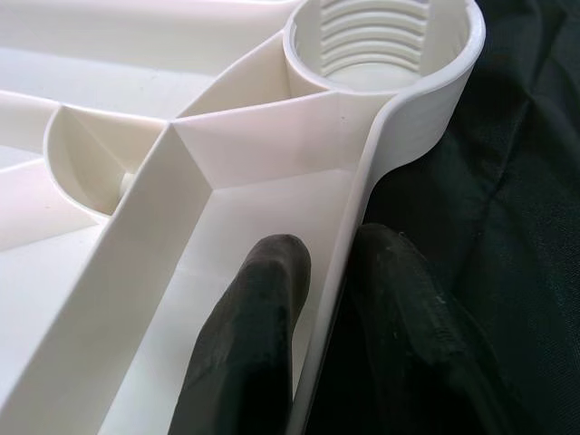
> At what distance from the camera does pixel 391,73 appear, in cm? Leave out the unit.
14.3
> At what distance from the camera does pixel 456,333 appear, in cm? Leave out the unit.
5.7
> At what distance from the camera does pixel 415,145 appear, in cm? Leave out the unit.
10.9
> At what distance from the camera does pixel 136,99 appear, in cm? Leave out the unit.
17.6
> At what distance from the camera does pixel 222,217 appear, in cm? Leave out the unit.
13.3
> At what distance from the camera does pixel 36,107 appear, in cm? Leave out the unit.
13.4
